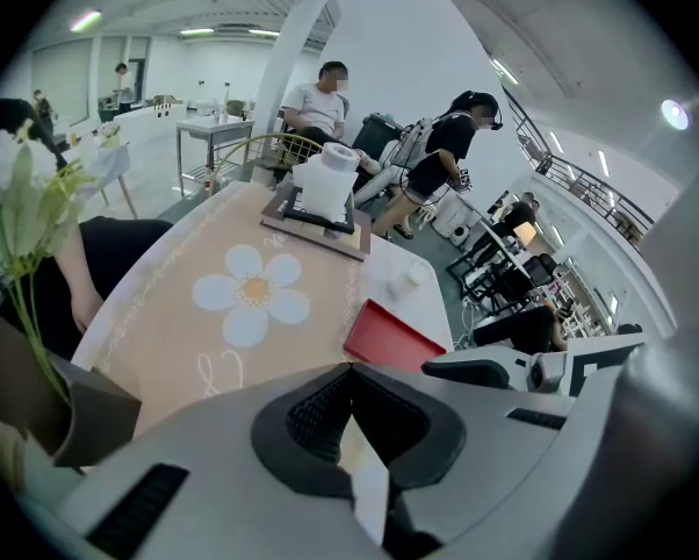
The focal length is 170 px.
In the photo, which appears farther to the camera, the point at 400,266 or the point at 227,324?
the point at 400,266

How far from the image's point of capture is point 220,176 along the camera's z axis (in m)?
0.47

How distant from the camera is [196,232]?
0.818 feet

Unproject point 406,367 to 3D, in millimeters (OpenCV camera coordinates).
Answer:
(98, 150, 272)

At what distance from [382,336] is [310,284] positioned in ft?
0.50

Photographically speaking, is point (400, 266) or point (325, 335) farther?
point (400, 266)

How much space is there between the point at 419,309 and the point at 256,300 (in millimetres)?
328

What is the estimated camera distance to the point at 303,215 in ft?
1.08

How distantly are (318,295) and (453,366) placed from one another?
0.714ft

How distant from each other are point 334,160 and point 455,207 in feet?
10.51

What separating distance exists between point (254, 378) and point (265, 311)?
91 mm

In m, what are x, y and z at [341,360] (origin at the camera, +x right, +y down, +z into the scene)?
(-0.011, 0.117, 0.240)

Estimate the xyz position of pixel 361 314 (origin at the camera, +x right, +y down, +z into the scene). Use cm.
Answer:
(2.0, 5.7, 28.8)

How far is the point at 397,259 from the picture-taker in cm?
45.6

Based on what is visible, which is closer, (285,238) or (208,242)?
(208,242)

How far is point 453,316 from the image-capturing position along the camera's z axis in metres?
1.57

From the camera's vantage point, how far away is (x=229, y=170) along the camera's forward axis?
5.177 feet

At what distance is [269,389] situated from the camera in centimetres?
7.1

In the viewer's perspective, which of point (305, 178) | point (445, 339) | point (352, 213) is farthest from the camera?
point (352, 213)

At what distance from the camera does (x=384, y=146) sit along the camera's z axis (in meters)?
1.82

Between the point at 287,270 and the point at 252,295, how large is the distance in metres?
0.08

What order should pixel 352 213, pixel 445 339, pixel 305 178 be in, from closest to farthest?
pixel 305 178 → pixel 445 339 → pixel 352 213

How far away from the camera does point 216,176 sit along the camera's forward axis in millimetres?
457
